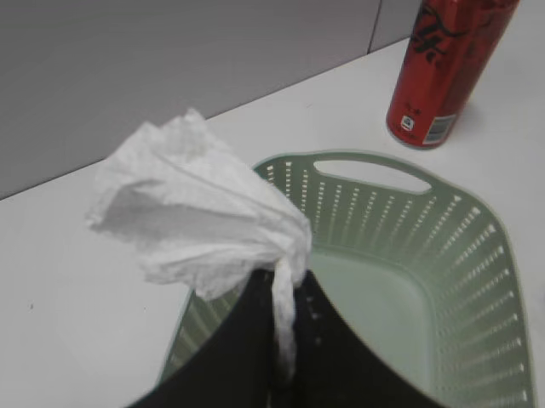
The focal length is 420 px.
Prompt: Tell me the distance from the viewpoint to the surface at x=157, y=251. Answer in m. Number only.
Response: 0.109

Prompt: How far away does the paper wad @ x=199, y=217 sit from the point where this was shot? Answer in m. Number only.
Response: 0.103

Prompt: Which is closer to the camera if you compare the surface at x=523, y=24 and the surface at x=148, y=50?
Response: surface at x=148, y=50

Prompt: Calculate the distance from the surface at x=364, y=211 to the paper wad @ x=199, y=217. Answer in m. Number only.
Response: 0.169

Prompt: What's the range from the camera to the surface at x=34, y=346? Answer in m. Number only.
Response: 0.264

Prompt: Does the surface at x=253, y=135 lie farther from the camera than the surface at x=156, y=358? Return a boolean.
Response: true

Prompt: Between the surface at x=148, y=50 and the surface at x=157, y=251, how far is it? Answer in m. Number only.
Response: 0.237

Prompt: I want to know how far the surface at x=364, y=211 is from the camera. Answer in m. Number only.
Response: 0.255

